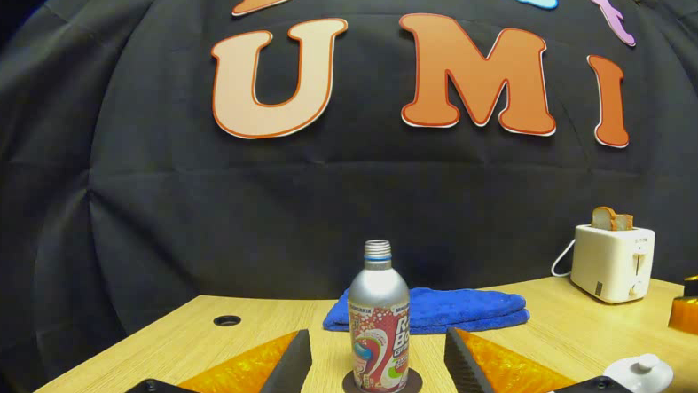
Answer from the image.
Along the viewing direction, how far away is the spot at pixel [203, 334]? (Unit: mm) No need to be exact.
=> About 387 millimeters.
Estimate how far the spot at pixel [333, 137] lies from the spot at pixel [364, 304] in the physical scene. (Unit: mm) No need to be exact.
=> About 374 millimeters.
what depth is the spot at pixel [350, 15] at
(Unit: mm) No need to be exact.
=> About 491 millimeters.
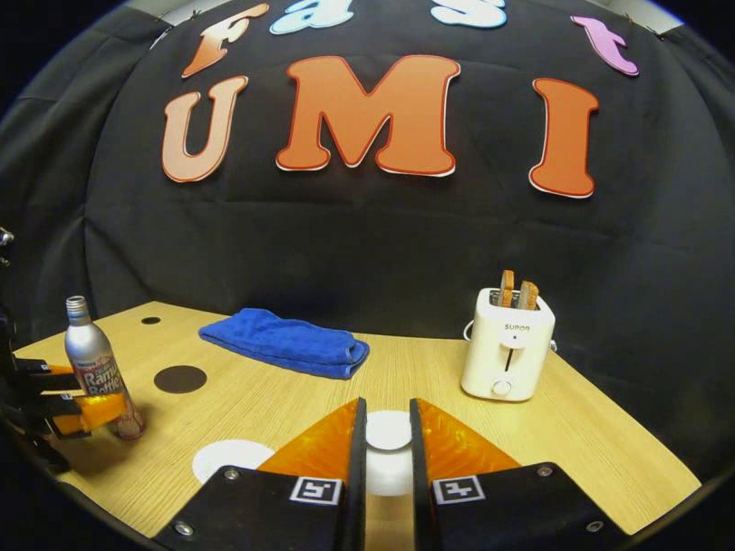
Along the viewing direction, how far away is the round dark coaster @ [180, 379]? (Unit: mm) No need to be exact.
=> About 397 millimeters.
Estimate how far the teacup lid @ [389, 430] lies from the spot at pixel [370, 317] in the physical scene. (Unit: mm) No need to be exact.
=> About 536 millimeters.
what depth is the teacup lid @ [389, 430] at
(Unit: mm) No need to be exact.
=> About 117 millimeters.
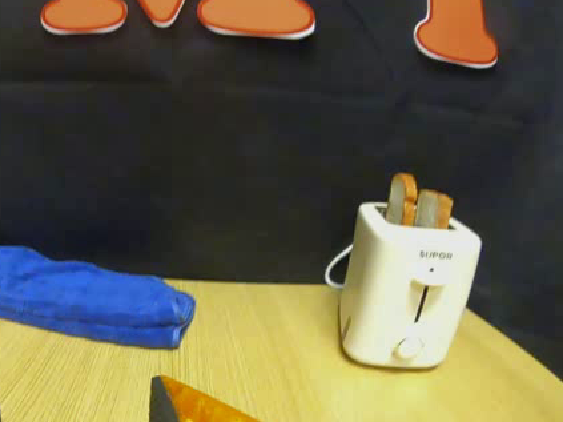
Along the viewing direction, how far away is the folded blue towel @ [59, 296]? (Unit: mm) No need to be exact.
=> About 453 millimeters.
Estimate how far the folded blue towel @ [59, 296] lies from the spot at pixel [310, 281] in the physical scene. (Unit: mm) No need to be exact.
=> About 385 millimeters.
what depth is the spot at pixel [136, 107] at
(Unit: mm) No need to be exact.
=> About 545 millimeters.
